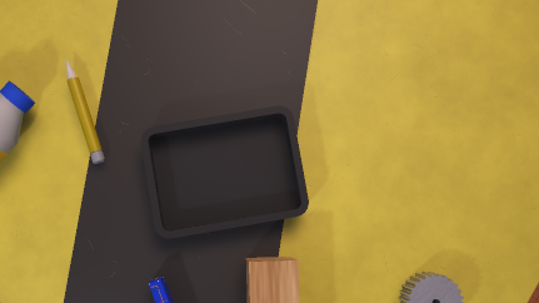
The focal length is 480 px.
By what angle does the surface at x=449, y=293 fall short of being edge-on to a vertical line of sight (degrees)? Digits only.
90
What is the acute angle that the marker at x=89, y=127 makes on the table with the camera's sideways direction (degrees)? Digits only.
71
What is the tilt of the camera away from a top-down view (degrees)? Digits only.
10
